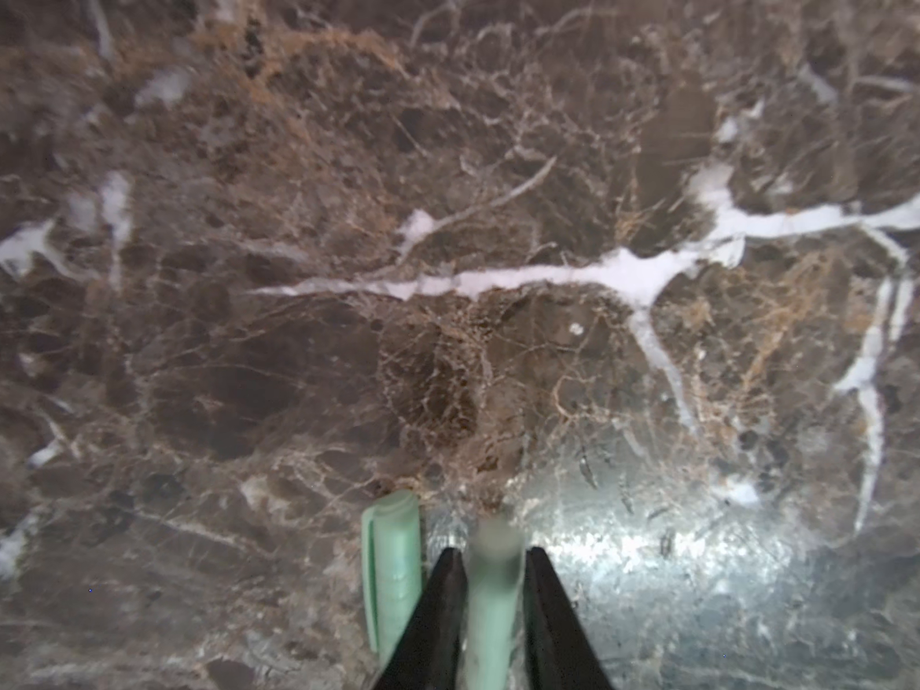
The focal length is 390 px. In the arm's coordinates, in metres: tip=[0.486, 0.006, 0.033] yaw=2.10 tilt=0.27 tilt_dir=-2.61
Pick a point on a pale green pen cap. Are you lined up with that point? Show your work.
Pale green pen cap: at (392, 517)
Where the gripper would land: (493, 511)
Error right in the picture: about -0.027 m
Error up in the picture: about 0.005 m
Picture right, in the arm's axes = (cos(yaw), sin(yaw)) = (cos(2.10), sin(2.10)) = (-0.505, 0.863)
Picture up, in the arm's axes = (-sin(yaw), cos(yaw)) = (-0.863, -0.505)
Move = error right * picture right + error up * picture up = -0.027 * (-0.505, 0.863) + 0.005 * (-0.863, -0.505) = (0.009, -0.026) m
New position = tip + move = (0.486, 0.006) + (0.009, -0.026) = (0.495, -0.020) m
Length of the move = sqrt(0.009^2 + (-0.026)^2) = 0.028 m
Lined up (within 0.02 m)? 0.028 >= 0.02, so no
